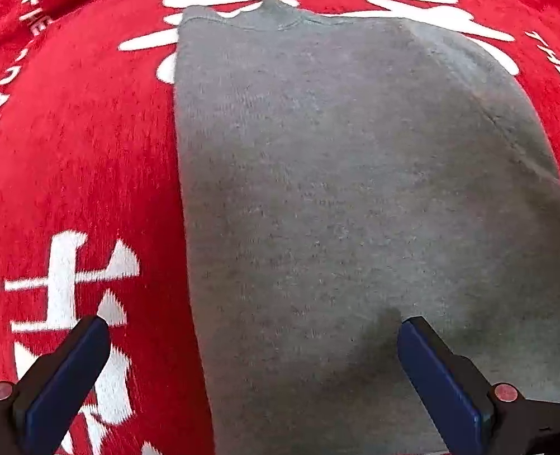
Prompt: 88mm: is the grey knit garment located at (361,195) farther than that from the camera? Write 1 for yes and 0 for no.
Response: 1

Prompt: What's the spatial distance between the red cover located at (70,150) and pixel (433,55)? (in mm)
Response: 254mm

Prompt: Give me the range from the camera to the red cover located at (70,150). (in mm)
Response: 200mm

